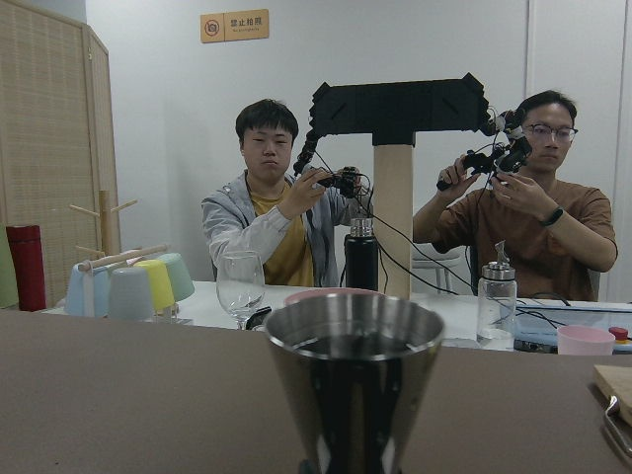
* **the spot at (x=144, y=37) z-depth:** 260 centimeters
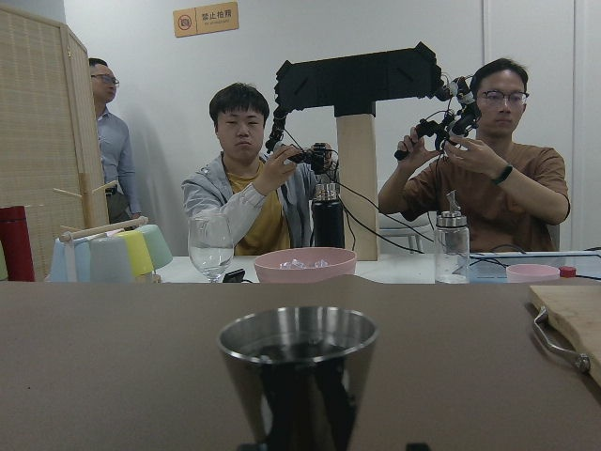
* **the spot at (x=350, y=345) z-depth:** 22 centimeters
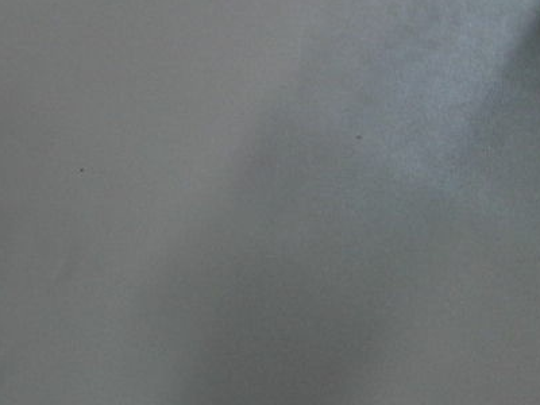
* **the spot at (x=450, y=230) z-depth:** 37 centimeters
